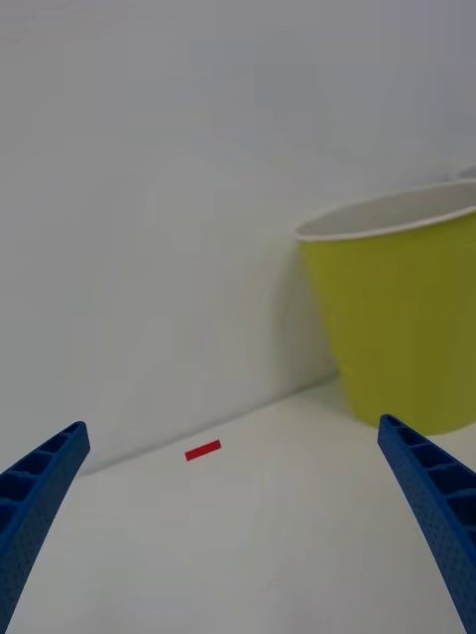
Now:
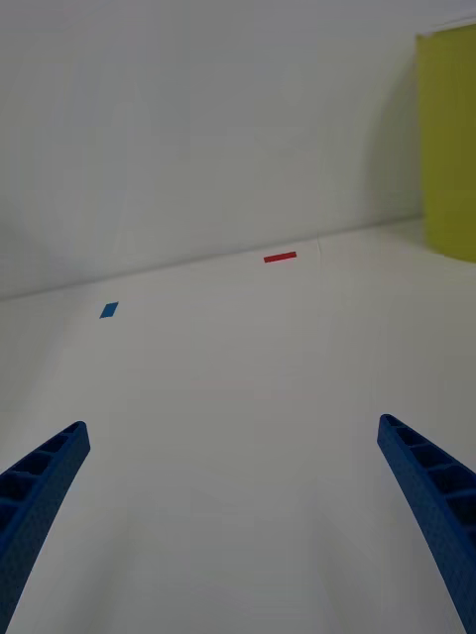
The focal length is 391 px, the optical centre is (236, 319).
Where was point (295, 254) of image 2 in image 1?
[218, 443]
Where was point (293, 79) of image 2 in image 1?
[187, 273]
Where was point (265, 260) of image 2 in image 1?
[186, 456]
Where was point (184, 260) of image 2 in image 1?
[91, 466]
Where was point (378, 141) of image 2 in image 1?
[281, 316]
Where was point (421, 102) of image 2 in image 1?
[316, 290]
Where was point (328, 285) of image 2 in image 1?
[263, 489]
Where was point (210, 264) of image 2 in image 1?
[122, 468]
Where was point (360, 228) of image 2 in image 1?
[281, 398]
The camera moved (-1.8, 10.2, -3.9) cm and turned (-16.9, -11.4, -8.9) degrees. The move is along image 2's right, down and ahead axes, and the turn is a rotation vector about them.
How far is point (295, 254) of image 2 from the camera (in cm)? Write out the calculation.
Same point in image 1: (218, 443)
Lens distortion: small
With the camera's turn undone = (218, 443) rotated by (16.9, 11.4, 8.9) degrees = (286, 326)
Parallax in y = 326 - 254 = 72 px
Pixels from centre = 326 - 319 = 7 px
Depth = (focal length * move down - pixels from centre * move ahead) / parallax = (391 * 10.2 - 7 * (-3.9)) / 72 = (3988.2 - (-27.3)) / 72 = 4015.5 / 72 = 55.8 cm
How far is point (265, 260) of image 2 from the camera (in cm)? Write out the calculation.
Same point in image 1: (186, 456)
Lens distortion: small
With the camera's turn undone = (186, 456) rotated by (16.9, 11.4, 8.9) degrees = (254, 332)
Parallax in y = 332 - 260 = 72 px
Pixels from centre = 332 - 319 = 13 px
Depth = (focal length * move down - pixels from centre * move ahead) / parallax = (391 * 10.2 - 13 * (-3.9)) / 72 = (3988.2 - (-50.7)) / 72 = 4038.9 / 72 = 56.1 cm
